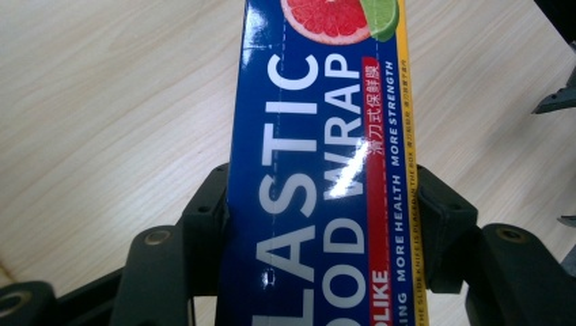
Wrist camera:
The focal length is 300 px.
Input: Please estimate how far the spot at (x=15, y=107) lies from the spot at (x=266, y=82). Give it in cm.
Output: 23.2
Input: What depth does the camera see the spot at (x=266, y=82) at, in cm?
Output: 9.1
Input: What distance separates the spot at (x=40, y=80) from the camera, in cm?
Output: 22.1
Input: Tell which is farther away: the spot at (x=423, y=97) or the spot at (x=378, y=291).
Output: spot at (x=423, y=97)
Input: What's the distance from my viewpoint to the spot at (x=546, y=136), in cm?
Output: 31.0
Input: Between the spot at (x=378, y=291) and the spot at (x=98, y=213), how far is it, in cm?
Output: 22.2
